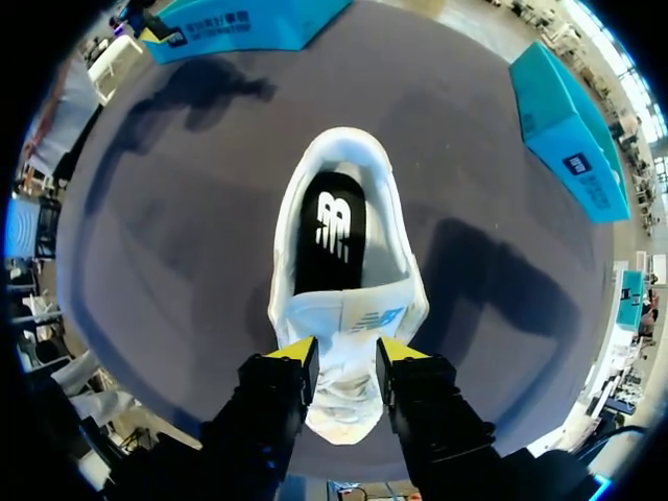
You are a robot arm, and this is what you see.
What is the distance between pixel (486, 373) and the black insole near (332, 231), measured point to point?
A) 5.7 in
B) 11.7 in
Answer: B
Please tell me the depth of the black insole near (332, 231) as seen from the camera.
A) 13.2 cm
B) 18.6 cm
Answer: B
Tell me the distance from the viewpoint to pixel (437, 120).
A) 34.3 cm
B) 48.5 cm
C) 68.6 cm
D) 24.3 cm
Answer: D
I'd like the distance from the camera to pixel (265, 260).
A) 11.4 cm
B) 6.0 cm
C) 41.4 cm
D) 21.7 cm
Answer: D
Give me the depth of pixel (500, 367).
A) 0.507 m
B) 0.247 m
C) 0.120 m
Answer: B
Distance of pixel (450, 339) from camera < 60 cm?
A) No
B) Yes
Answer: B
